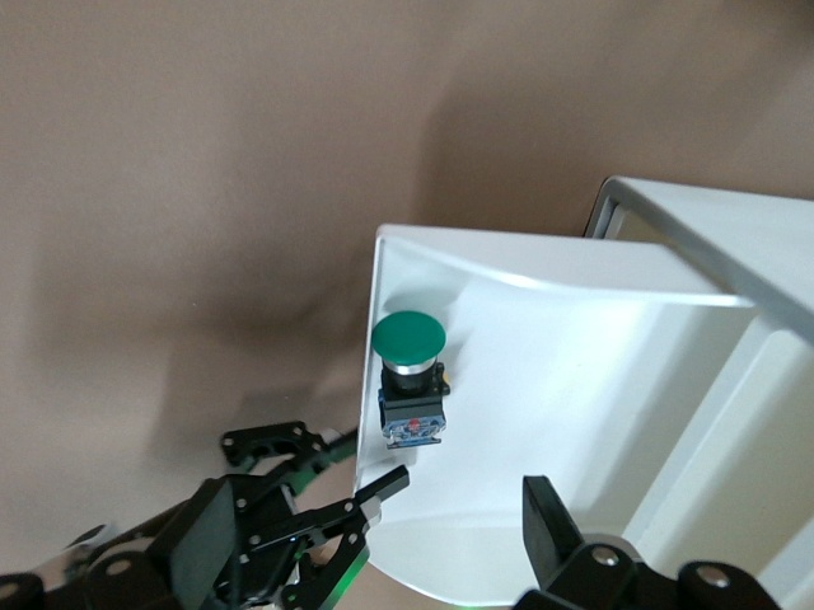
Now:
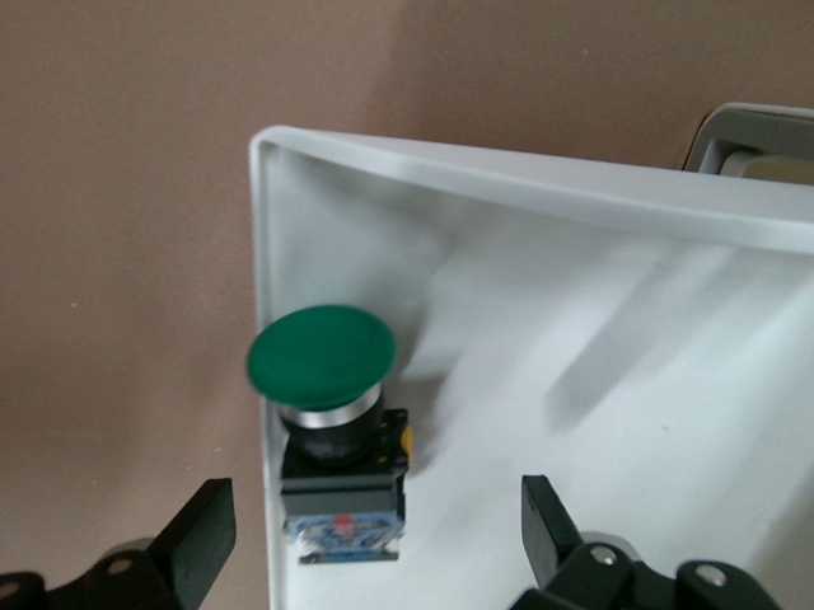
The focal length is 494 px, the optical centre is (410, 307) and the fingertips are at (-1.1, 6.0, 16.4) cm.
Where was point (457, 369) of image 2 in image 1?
[470, 340]
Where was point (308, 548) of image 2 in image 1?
[394, 439]
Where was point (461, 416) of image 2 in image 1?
[471, 364]
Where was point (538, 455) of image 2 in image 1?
[512, 385]
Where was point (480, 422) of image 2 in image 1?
[479, 366]
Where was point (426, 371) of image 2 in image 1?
[454, 341]
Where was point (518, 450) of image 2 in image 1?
[501, 382]
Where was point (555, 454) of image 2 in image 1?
[521, 383]
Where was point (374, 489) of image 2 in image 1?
[431, 404]
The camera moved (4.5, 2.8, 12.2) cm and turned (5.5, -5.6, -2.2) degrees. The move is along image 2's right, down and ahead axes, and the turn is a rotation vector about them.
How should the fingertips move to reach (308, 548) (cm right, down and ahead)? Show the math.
Same point in image 1: (394, 439)
Lens distortion: small
With the camera's turn undone = (394, 439) rotated by (-5.5, 5.6, 2.2) degrees = (436, 492)
Parallax in x = 436 - 308 = 128 px
Pixels from centre = 436 - 410 = 26 px
Depth = (focal length · move right - pixels from centre · move ahead) / parallax = (494 · 4.5 - 26 · 12.2) / 128 = (2223 - 317.2) / 128 = 1905.8 / 128 = 14.9 cm
Right of the camera = (x - centre x) · depth / focal length = (308 - 410) · 14.9 / 494 = -3.1 cm
Down from the camera = (y - centre y) · depth / focal length = (548 - 307) · 14.9 / 494 = 7.3 cm
Offset = (right, down, depth) - fingertips = (-3.1, 7.3, 14.9) - (-1.1, 6.0, 16.4) = (-2.0, 1.3, -1.5) cm
If I closed now, would that point be between the fingertips? maybe
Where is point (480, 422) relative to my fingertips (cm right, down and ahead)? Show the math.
Same point in image 1: (479, 366)
Lens distortion: small
With the camera's turn undone = (479, 366) rotated by (-5.5, 5.6, 2.2) degrees = (527, 420)
Parallax in x = 527 - 480 = 47 px
Pixels from centre = 527 - 410 = 117 px
Depth = (focal length · move right - pixels from centre · move ahead) / parallax = (494 · 4.5 - 117 · 12.2) / 47 = (2223 - 1427.4) / 47 = 795.6 / 47 = 16.9 cm
Right of the camera = (x - centre x) · depth / focal length = (480 - 410) · 16.9 / 494 = 2.4 cm
Down from the camera = (y - centre y) · depth / focal length = (422 - 307) · 16.9 / 494 = 3.9 cm
Offset = (right, down, depth) - fingertips = (2.4, 3.9, 16.9) - (-1.1, 6.0, 16.4) = (3.5, -2.1, 0.5) cm
If I closed now, would that point be between the fingertips? no
